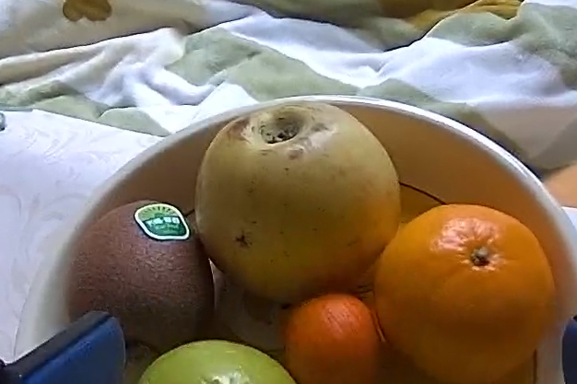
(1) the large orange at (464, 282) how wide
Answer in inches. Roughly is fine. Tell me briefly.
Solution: Measured across, the large orange at (464, 282) comes to 2 in.
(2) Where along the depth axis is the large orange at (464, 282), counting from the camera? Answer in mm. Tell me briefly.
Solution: The large orange at (464, 282) has a depth from the camera of 198 mm.
